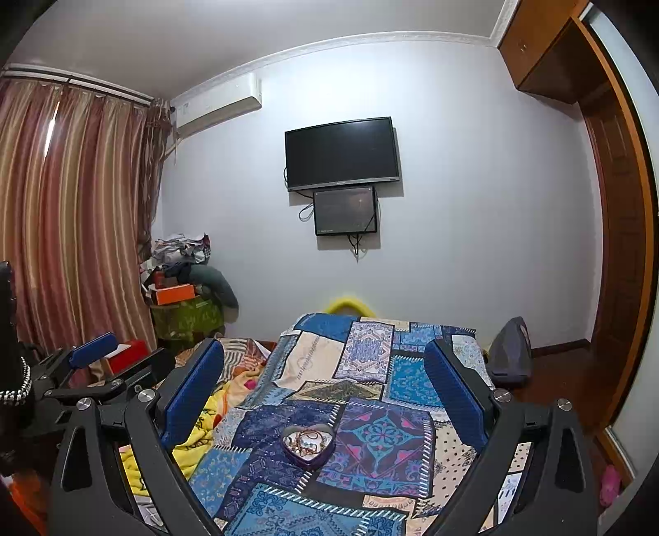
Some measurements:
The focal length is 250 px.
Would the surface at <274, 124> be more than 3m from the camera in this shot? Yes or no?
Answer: no
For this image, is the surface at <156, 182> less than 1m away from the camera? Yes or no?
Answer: no
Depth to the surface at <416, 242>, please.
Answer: The range from the camera to the surface at <416, 242> is 1.52m.
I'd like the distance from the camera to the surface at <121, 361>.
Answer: The picture puts the surface at <121, 361> at a depth of 0.94m.
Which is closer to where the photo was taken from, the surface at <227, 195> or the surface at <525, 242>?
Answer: Of the surface at <525, 242> and the surface at <227, 195>, the one nearer the lens is the surface at <525, 242>.
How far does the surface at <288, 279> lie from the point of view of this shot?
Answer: As far as I can tell, the surface at <288, 279> is 1.80m from the camera.
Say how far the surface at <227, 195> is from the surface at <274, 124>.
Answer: Straight-line distance, the surface at <227, 195> to the surface at <274, 124>: 0.66m.
